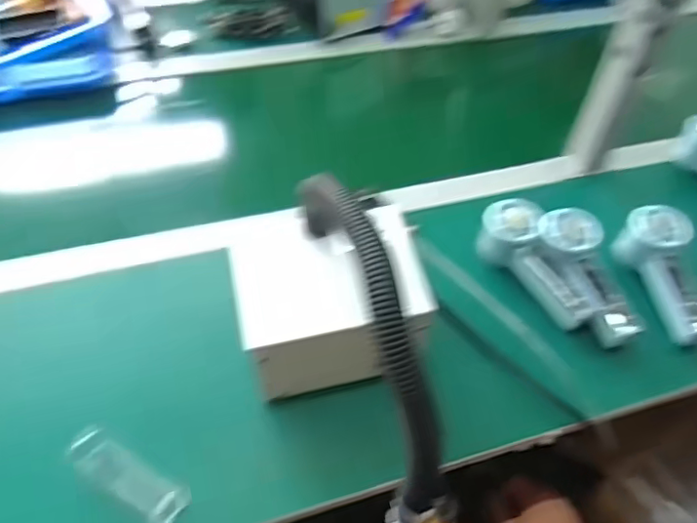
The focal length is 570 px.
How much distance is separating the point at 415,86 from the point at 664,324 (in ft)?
2.294

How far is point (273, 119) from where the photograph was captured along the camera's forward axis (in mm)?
1581

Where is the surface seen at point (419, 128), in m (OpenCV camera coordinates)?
(0.150, -0.277, 1.169)

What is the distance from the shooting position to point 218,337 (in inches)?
23.99

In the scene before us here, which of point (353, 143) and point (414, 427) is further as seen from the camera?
point (353, 143)

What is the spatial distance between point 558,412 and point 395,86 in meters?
0.761

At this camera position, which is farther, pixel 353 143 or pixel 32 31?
pixel 353 143

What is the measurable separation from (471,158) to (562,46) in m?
0.278

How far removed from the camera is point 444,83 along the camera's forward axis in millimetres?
1124

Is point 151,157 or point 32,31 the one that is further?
point 151,157

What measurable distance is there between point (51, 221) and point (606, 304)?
8.340 ft

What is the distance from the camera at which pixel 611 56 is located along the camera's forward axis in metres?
0.626

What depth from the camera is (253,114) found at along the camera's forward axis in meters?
1.610

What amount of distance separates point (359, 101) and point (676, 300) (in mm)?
719

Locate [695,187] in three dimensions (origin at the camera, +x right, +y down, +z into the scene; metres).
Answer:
(0.477, -0.101, 0.748)

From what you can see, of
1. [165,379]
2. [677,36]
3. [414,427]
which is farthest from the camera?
[677,36]

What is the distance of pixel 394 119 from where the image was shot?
3.747ft

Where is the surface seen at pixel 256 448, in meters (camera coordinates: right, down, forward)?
(-0.093, 0.192, 0.589)

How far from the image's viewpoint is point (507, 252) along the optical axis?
1.994 feet

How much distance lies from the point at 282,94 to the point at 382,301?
125.6 cm

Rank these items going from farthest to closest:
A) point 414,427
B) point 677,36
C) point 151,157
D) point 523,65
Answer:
point 151,157, point 677,36, point 523,65, point 414,427

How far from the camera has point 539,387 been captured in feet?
1.772

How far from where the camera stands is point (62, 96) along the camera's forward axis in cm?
87.4
